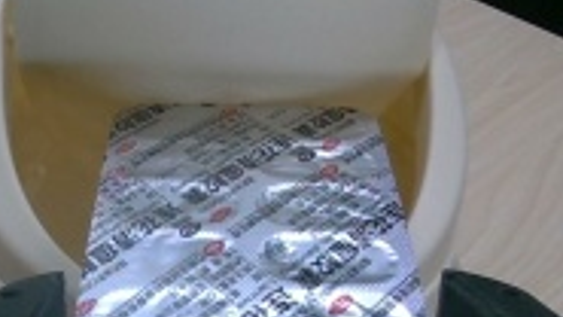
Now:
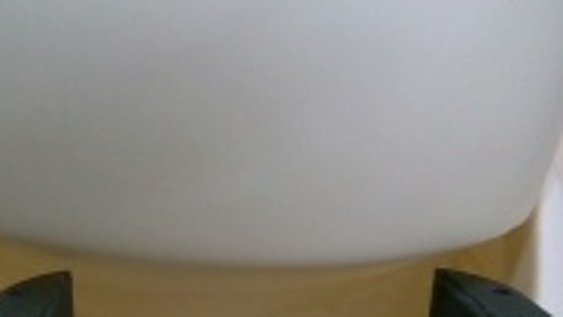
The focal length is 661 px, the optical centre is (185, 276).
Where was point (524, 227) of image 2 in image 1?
[422, 80]
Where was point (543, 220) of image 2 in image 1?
[433, 75]
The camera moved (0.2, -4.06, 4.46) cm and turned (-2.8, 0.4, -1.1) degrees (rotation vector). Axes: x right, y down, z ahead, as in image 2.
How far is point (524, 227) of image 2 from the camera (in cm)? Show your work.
In image 1: (422, 80)
Lens distortion: small
With the camera's turn undone = (422, 80) rotated by (2.8, -0.4, 1.1) degrees = (425, 49)
Disparity in y = 49 - 227 = -178 px
Pixels from centre = 49 - 276 = -227 px
Depth = (focal length · move down - pixels from centre · move ahead) / disparity = (661 · (-4.06) - (-227) · 4.46) / (-178) = (-2683.66 - (-1012.42)) / (-178) = -1671.24 / (-178) = 9.4 cm
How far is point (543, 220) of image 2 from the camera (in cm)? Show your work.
In image 1: (433, 75)
Lens distortion: small
With the camera's turn undone = (433, 75) rotated by (2.8, -0.4, 1.1) degrees = (436, 45)
Disparity in y = 45 - 220 = -175 px
Pixels from centre = 45 - 276 = -231 px
Depth = (focal length · move down - pixels from centre · move ahead) / disparity = (661 · (-4.06) - (-231) · 4.46) / (-175) = (-2683.66 - (-1030.26)) / (-175) = -1653.4 / (-175) = 9.4 cm
